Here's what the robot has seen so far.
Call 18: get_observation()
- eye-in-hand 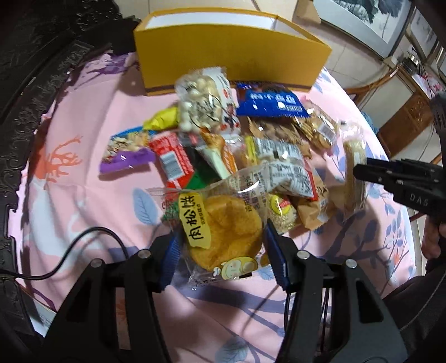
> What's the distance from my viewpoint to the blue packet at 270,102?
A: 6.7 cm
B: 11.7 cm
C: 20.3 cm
C
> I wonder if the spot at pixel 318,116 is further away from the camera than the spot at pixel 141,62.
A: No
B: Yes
B
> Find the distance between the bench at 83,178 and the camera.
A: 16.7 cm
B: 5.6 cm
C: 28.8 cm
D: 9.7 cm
A
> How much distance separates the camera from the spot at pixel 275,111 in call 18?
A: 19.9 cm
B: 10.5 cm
A
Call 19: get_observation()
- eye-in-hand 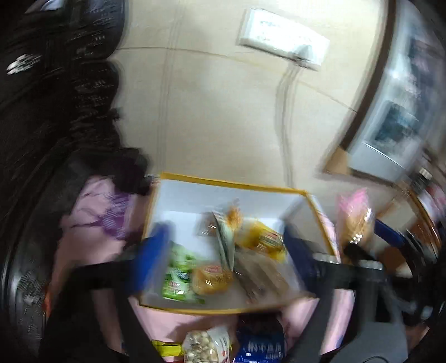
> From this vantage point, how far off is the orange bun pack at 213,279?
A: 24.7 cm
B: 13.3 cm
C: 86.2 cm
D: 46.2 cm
A
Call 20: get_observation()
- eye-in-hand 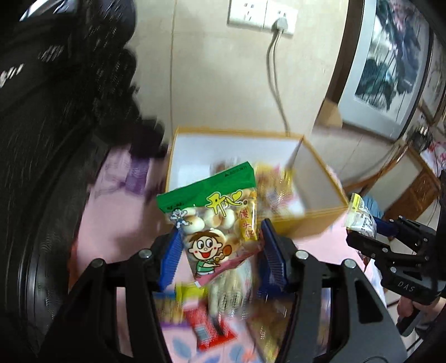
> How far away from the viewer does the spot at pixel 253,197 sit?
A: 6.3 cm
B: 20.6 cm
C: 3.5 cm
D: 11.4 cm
D
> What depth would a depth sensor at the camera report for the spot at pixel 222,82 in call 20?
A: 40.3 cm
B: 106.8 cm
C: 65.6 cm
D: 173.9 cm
A
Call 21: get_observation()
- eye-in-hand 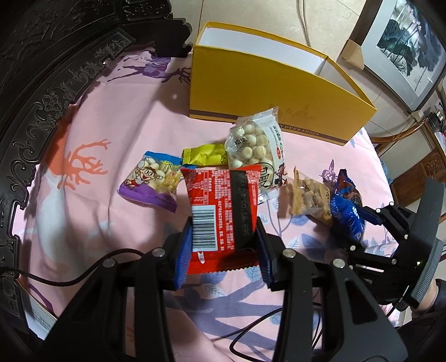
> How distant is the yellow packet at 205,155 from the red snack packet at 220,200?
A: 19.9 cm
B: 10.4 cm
B
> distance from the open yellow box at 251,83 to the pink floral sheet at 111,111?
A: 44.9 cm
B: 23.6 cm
B
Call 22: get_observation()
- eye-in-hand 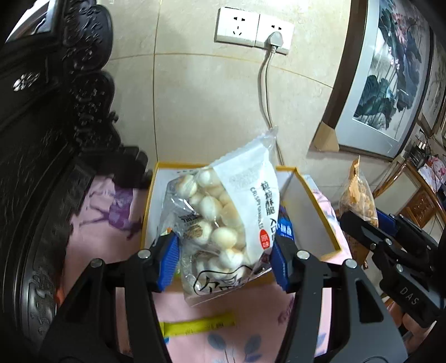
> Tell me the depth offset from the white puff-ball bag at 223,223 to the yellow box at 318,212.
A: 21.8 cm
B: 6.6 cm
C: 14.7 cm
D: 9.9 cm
A
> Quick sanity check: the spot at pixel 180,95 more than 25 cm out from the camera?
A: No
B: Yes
B
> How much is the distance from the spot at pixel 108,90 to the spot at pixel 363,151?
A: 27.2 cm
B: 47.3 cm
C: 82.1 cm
C
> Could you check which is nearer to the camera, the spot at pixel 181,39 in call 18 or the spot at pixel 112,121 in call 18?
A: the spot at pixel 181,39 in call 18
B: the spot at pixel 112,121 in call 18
A
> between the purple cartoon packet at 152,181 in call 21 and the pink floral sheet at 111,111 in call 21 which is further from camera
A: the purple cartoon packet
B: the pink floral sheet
B
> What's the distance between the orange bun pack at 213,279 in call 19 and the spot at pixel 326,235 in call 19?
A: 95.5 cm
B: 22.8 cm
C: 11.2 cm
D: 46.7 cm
B
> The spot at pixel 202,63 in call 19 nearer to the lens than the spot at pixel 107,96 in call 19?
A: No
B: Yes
A
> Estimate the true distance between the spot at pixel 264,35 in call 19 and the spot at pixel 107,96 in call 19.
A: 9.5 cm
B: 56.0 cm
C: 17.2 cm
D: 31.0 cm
D
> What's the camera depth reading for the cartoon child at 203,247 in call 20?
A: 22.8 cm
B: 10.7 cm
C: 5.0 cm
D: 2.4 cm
B
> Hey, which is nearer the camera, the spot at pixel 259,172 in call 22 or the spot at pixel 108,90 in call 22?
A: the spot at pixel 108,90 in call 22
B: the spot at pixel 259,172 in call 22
B
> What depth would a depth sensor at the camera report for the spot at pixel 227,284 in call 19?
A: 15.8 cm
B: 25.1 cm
B
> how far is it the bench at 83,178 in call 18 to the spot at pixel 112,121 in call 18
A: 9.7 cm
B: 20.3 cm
A
